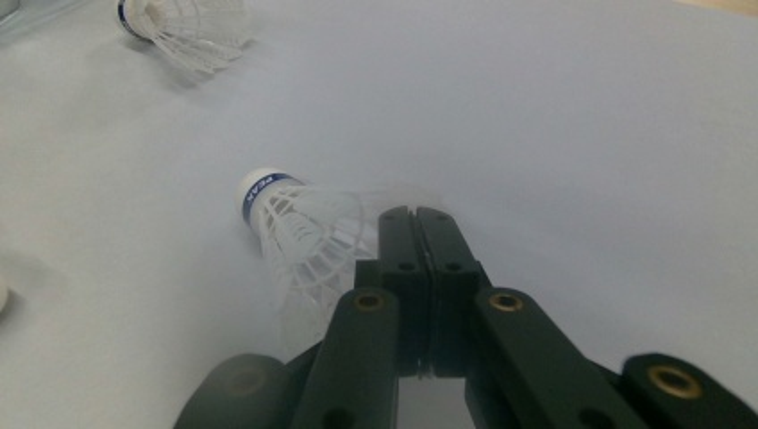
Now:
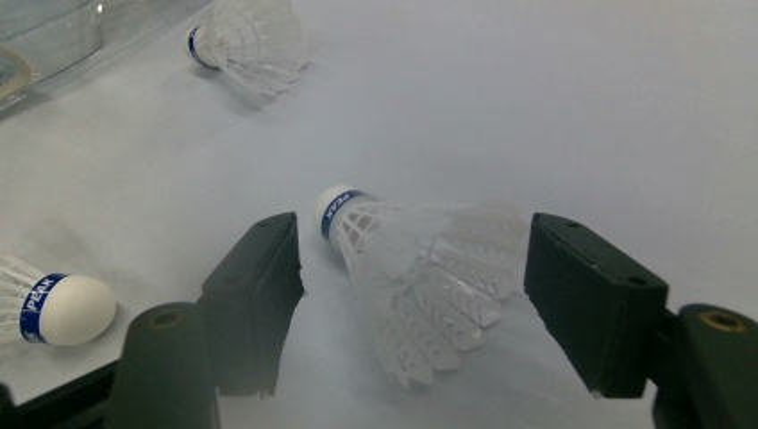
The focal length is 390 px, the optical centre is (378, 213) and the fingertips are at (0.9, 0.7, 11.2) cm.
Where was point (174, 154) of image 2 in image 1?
[95, 130]
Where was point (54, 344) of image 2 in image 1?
out of view
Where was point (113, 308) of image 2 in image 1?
[5, 296]
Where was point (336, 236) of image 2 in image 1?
[257, 221]
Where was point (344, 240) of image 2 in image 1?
[262, 224]
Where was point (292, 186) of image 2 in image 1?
[223, 169]
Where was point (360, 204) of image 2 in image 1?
[284, 188]
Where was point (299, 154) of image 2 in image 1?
[233, 136]
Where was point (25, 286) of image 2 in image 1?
out of view
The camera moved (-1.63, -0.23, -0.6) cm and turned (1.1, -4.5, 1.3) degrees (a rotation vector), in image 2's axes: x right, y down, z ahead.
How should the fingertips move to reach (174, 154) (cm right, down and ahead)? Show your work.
Same point in image 1: (95, 130)
Lens distortion: small
With the camera's turn undone = (95, 130) rotated by (-1.1, 4.5, -1.3) degrees = (139, 148)
Parallax in x = 139 − 174 = -35 px
Pixels from centre = 139 − 378 = -239 px
Depth = (focal length × move right − pixels from centre × move ahead) ÷ parallax = (390 × (-1.63) − (-239) × (-0.6)) ÷ (-35) = (-635.7 − 143.4) ÷ (-35) = -779.1 ÷ (-35) = 22.3 cm
Right of the camera = (x − centre x) × depth ÷ focal length = (174 − 378) × 22.3 ÷ 390 = -11.7 cm
Down from the camera = (y − centre y) × depth ÷ focal length = (154 − 213) × 22.3 ÷ 390 = -3.4 cm
From the fingertips = (right, down, depth) − fingertips = (-11.7, -3.4, 22.3) − (0.9, 0.7, 11.2) = (-12.6, -4.1, 11.1) cm
Would the fingertips close on that exact spot? no
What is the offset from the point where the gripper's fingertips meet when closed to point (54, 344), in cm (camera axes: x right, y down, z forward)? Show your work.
Same point in image 1: out of view, so can't triangulate
Depth by eye ≈ 14.1 cm
Right of the camera = (x − centre x) × depth ÷ focal length = (54 − 378) × 14.1 ÷ 390 = -11.7 cm
Down from the camera = (y − centre y) × depth ÷ focal length = (344 − 213) × 14.1 ÷ 390 = 4.7 cm
From the fingertips = (right, down, depth) − fingertips = (-11.7, 4.7, 14.1) − (0.9, 0.7, 11.2) = (-12.6, 4.0, 2.9) cm
Would the fingertips close on that exact spot? no
